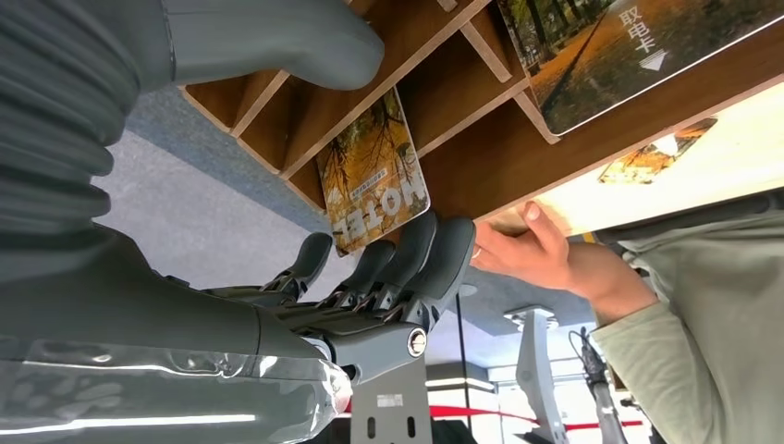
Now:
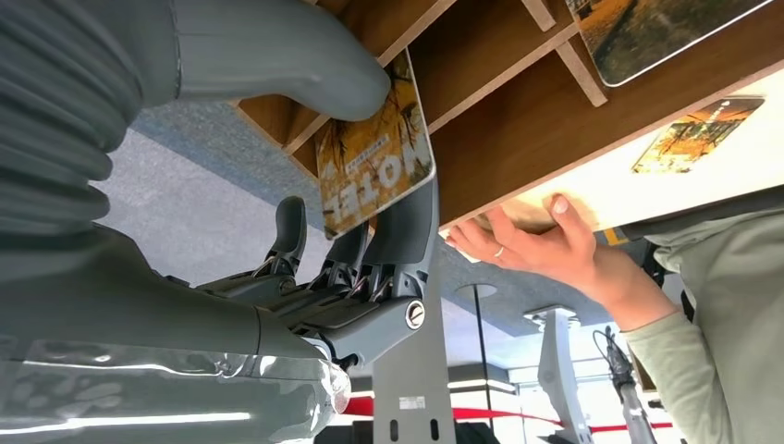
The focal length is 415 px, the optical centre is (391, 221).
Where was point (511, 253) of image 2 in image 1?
[489, 255]
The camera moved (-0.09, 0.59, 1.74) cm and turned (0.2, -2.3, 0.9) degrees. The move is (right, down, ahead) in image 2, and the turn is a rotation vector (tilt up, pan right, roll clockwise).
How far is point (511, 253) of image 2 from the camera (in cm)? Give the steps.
In image 1: (489, 255)
Lens distortion: small
Corrected for the turn = (489, 255) rotated by (-0.2, 2.3, -0.9) degrees = (507, 255)
Shift in x = 507 - 511 = -4 px, too small to triangulate
Depth ≈ 41.6 cm
